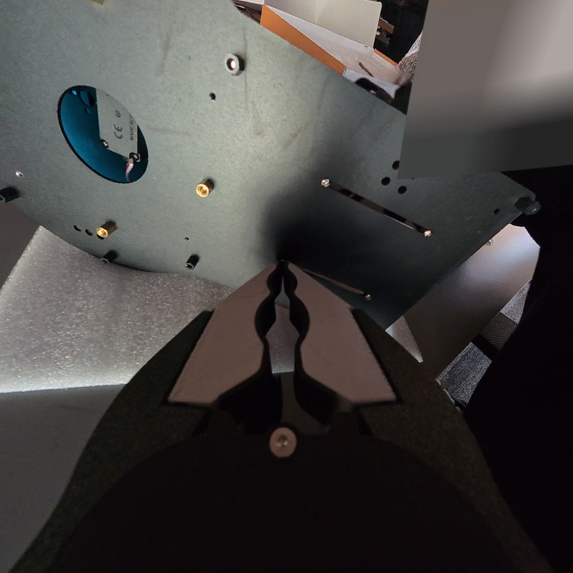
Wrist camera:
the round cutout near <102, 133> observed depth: 4 inches
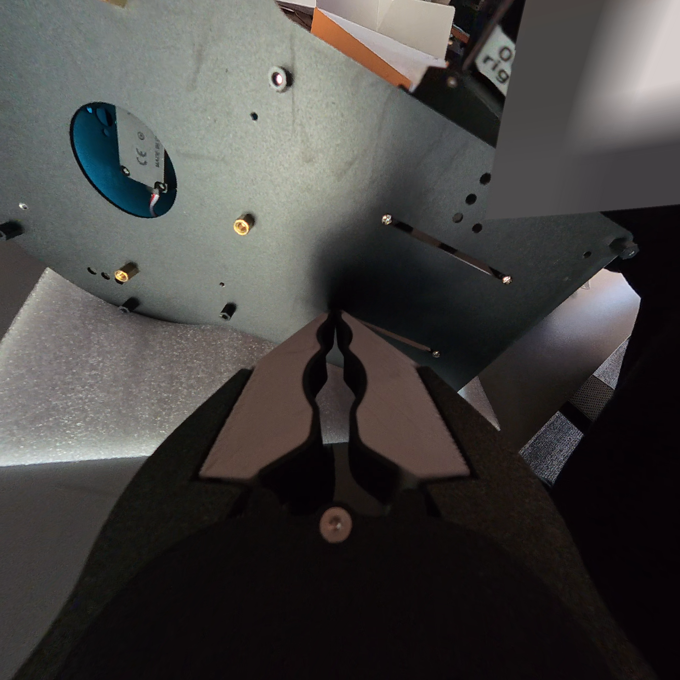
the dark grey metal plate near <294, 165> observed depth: 4 inches
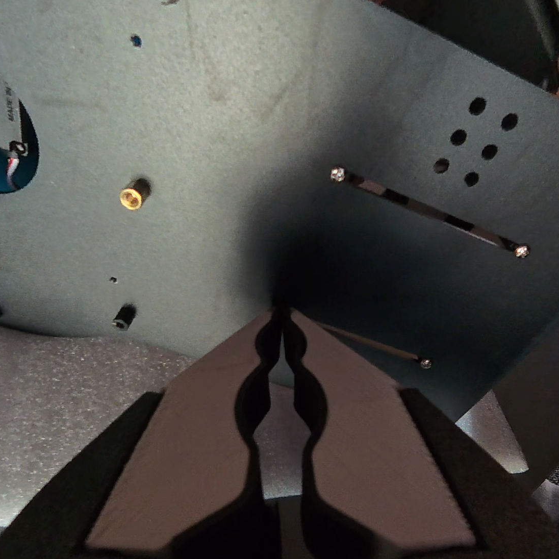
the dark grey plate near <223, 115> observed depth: 5 inches
